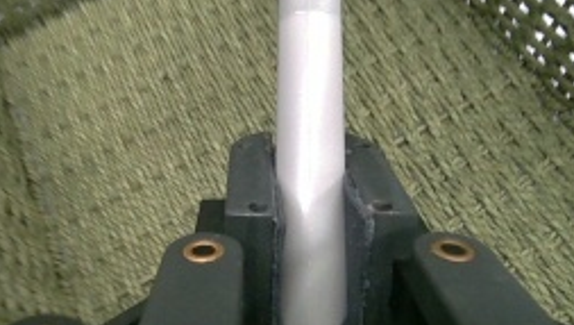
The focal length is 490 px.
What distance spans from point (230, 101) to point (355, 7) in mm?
88

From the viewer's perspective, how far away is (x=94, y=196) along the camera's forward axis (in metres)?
0.245

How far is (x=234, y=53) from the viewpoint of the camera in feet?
0.886

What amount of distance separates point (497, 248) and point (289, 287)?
0.529ft

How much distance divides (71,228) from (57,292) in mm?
33

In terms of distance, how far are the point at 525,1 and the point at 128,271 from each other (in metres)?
0.221

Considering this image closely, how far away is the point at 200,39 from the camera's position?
275mm

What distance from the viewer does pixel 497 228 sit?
0.225m

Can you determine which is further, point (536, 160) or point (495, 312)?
point (536, 160)

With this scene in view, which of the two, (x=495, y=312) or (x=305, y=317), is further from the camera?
(x=305, y=317)

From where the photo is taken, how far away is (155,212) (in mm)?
239

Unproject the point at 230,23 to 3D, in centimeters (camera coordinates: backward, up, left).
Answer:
(-27.8, 7.9, 3.3)

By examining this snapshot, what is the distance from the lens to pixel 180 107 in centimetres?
25.9

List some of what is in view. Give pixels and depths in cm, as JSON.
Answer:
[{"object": "basket floor", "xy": [110, 101], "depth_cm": 26.5}]

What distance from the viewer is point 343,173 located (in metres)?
0.096

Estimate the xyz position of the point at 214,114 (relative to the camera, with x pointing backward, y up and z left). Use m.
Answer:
(-0.256, 0.025, 0.038)

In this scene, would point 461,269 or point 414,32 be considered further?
point 414,32

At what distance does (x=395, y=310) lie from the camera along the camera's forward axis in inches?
3.20
